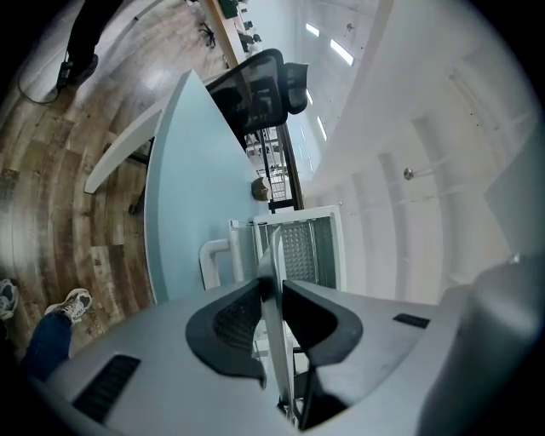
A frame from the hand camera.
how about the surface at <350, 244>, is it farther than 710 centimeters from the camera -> no
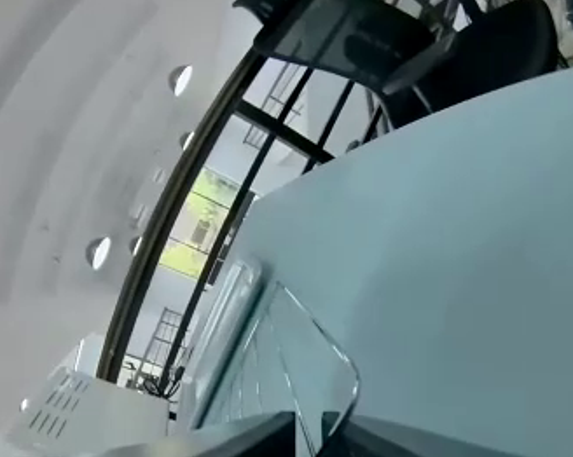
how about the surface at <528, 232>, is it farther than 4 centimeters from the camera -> yes
